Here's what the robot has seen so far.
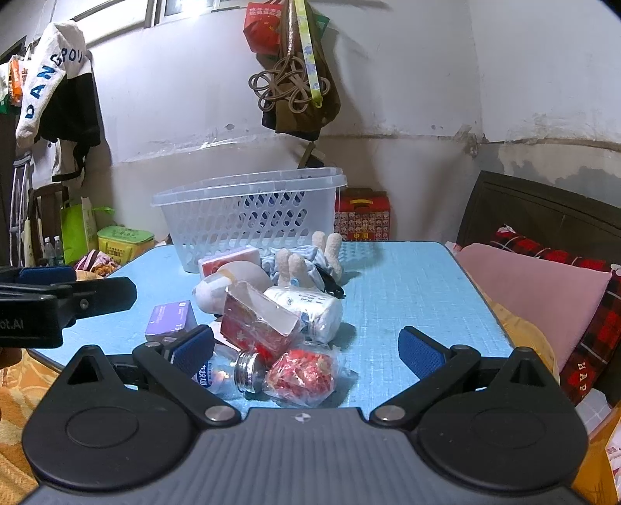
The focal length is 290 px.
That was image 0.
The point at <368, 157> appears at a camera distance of 120.6 centimeters.
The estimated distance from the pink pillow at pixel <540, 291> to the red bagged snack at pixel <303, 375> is 74.2 centimeters.
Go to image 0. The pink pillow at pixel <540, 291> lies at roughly 58.4 centimeters from the camera.
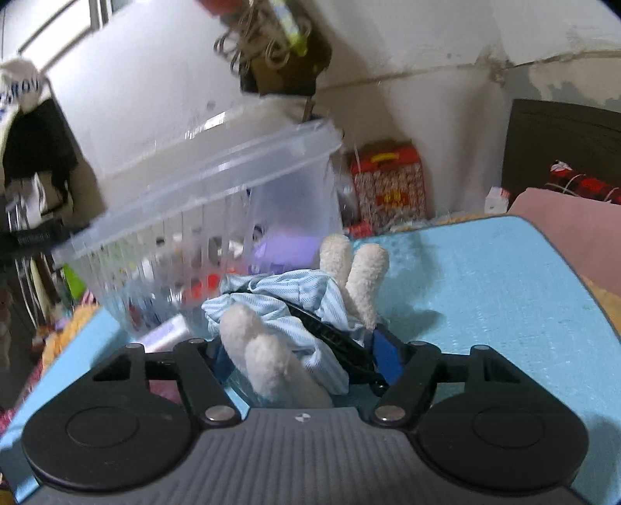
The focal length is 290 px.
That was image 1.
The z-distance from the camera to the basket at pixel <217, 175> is 15.1 centimeters.
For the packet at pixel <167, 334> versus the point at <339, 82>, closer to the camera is the packet at pixel <167, 334>.
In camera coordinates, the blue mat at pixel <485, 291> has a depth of 17.8 centimeters.
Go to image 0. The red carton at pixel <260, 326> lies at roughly 20.1 centimeters from the camera.
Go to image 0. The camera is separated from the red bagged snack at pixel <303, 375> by 17.7 centimeters.
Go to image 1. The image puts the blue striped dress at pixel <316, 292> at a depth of 12.0 centimeters.
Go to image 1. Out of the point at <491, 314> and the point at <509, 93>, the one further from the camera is the point at <509, 93>.
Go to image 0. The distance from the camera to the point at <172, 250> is 55.0 centimeters.
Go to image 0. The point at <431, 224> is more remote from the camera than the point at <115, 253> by 22.9 centimeters.
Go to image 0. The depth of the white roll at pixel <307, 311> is 23.6 centimeters.
